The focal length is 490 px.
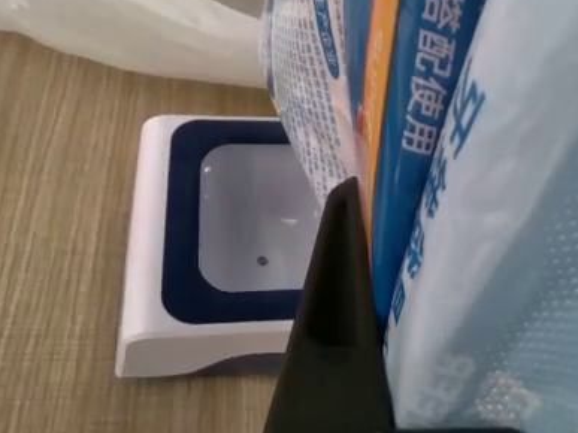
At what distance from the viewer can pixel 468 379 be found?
60mm

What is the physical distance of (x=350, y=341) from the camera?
7.5 centimetres

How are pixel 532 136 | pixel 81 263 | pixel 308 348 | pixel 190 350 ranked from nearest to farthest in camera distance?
pixel 532 136
pixel 308 348
pixel 190 350
pixel 81 263

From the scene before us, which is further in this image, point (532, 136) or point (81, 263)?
point (81, 263)

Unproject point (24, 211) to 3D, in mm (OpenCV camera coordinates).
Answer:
(-115, -2, 223)

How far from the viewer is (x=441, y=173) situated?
59mm

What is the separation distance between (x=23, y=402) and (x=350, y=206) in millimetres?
160

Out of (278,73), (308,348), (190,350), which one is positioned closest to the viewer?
(308,348)

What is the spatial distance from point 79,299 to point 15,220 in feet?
0.153

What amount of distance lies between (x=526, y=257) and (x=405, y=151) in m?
0.021

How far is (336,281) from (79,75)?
0.235 metres

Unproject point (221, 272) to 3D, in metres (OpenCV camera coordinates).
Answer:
(-0.022, 0.019, 0.169)

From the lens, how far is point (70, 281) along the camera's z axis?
21.1cm

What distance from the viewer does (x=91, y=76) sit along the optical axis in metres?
0.268

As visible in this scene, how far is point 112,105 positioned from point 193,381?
14.8 centimetres

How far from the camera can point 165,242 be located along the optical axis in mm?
175

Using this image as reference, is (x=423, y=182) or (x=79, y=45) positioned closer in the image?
(x=423, y=182)

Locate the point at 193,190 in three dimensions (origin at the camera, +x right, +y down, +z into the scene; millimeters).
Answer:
(-35, -10, 185)

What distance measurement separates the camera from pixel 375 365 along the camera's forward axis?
71 mm

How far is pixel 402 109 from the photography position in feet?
0.208

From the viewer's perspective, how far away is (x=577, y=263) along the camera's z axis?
0.166 feet

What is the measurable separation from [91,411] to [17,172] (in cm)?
11.4

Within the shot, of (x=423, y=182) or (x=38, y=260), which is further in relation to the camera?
(x=38, y=260)
